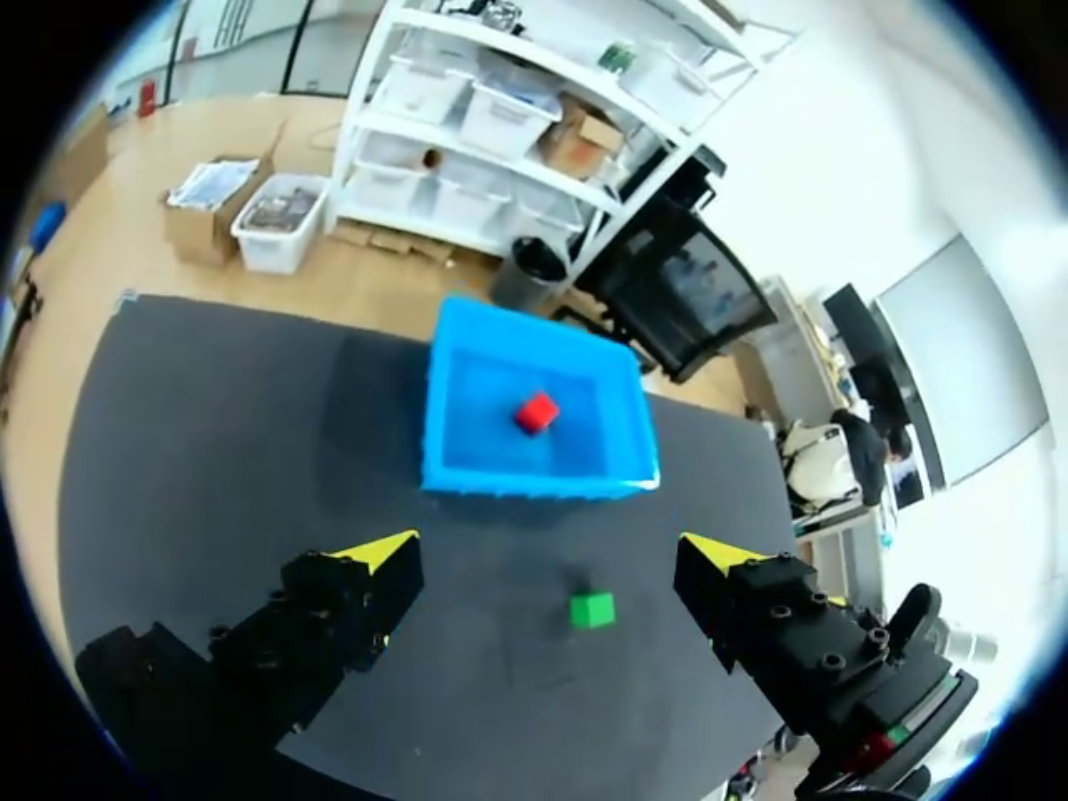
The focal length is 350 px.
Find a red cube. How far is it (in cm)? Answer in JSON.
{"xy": [536, 416], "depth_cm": 34.5}
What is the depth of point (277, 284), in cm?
95.0
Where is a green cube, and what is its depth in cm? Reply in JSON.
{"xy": [591, 609], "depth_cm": 28.7}
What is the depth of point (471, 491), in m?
0.301
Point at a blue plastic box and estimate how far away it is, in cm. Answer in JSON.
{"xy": [494, 357], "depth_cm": 38.0}
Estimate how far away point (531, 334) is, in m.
0.357
